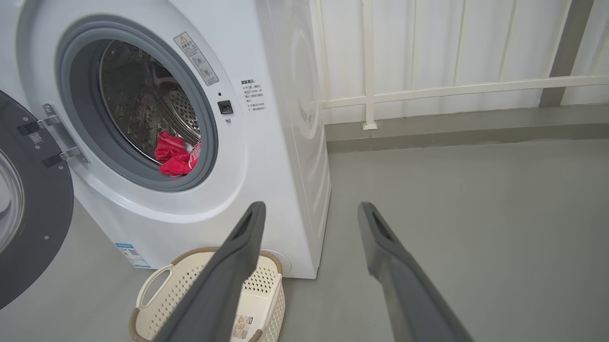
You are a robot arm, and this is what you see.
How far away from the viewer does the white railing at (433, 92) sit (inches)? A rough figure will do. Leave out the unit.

46

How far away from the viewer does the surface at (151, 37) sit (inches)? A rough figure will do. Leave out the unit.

14

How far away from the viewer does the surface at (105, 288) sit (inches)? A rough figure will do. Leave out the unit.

29

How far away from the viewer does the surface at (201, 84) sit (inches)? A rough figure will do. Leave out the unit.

15

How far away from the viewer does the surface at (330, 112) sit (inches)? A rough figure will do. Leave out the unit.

54

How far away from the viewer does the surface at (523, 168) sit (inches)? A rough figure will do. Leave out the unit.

34

